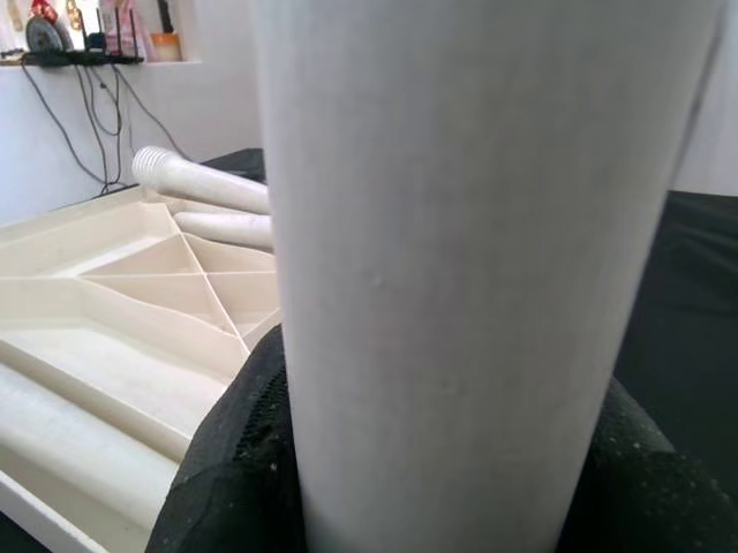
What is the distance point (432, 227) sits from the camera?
4.8 cm

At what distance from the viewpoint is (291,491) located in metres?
0.060

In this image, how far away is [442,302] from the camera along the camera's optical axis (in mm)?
51

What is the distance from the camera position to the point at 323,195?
49 mm

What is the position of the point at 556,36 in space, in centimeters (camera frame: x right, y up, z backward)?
(1.6, 2.0, -4.0)

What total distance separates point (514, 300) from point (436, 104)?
2.2 centimetres

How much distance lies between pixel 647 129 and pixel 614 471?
4.1 cm

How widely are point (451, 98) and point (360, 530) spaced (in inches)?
1.96

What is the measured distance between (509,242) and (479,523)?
3.3 cm

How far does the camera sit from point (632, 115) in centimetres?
4.3

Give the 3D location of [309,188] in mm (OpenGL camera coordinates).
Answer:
(-6, 9, -50)

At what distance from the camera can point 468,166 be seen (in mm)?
45

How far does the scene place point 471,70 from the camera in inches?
1.62

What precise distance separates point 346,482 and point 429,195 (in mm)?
34

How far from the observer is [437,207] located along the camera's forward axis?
47 mm

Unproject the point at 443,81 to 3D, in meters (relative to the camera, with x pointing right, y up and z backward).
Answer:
(0.007, 0.017, -0.042)

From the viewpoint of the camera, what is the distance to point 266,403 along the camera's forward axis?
6.4 cm
